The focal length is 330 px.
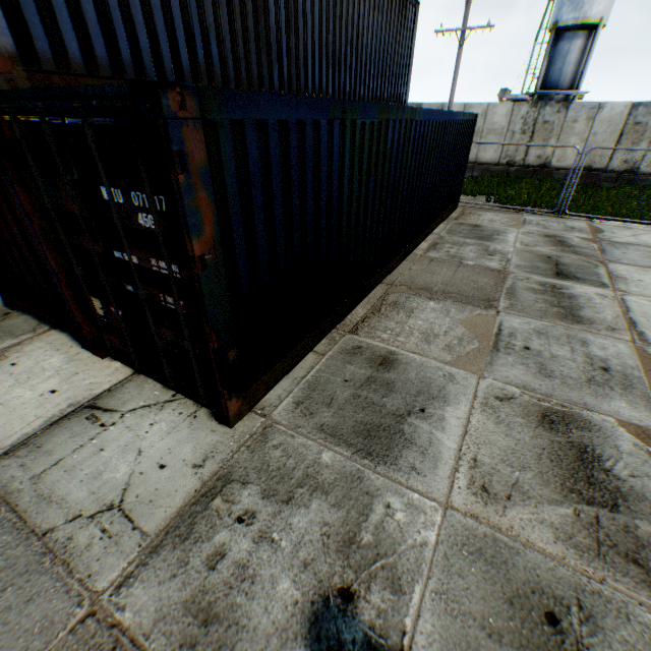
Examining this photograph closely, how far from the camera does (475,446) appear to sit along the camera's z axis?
3.36 metres

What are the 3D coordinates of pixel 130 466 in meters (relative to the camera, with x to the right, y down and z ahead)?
(-1.87, 1.35, 3.13)

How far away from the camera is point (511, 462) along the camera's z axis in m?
3.21

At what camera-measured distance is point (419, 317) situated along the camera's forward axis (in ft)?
18.1

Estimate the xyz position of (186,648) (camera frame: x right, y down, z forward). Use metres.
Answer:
(-0.88, 2.05, 2.06)

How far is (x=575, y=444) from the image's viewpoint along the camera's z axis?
3.40 m

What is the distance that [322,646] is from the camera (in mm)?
2076

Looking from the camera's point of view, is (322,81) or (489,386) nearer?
(489,386)

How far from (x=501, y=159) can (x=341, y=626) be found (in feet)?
72.1

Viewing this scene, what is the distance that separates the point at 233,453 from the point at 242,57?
6074 millimetres

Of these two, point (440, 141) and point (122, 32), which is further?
point (440, 141)

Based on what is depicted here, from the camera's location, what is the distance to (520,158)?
17.8 metres

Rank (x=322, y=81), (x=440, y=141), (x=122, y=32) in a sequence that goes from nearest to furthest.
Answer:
(x=122, y=32) < (x=322, y=81) < (x=440, y=141)

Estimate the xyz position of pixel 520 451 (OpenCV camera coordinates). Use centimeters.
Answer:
(199, 128, 332)

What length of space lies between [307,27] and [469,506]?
8466 mm

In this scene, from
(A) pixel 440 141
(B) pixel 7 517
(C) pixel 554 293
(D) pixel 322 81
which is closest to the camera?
(B) pixel 7 517

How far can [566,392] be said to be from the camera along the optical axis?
405 centimetres

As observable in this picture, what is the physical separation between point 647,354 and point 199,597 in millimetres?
6239

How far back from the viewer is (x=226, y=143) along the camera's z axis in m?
2.50

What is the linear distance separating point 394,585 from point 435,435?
1483 millimetres

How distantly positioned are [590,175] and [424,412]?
20.0 metres

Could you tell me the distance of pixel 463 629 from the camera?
215 centimetres

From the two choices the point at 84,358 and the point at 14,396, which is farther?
the point at 84,358
